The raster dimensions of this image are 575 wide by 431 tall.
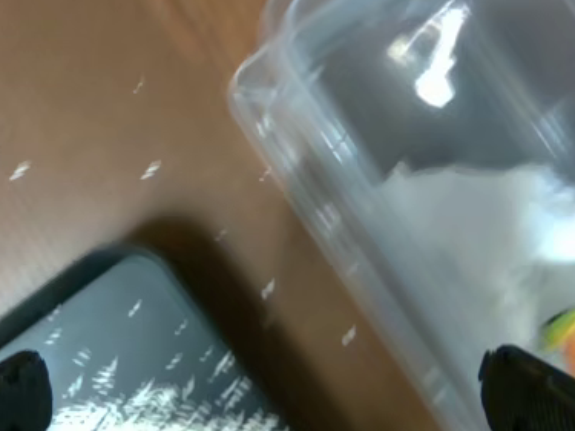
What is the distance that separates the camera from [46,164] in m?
0.251

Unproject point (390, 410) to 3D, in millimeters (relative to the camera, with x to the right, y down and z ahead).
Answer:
(55, 105, 275)

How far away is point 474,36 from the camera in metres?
0.280

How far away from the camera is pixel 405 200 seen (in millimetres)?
253

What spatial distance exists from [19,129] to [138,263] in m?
0.093

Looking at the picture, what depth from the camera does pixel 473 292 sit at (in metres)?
0.243

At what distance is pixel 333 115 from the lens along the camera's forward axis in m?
0.268

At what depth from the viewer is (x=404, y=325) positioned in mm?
275

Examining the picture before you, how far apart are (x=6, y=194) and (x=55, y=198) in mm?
25

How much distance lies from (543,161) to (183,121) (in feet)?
0.664

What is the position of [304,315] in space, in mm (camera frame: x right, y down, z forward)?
(9, 53, 269)

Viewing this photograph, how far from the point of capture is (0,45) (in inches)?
9.76

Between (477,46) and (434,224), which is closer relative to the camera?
(434,224)

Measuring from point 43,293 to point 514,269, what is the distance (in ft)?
0.769

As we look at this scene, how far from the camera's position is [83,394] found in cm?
25.1

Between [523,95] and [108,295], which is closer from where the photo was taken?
[108,295]

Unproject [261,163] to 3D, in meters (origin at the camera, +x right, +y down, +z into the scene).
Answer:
(-0.014, -0.028, 0.266)

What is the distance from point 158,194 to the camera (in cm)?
25.9

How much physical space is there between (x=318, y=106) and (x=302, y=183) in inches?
1.65

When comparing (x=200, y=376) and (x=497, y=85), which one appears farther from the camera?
(x=497, y=85)

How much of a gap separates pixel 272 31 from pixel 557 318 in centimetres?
20.1
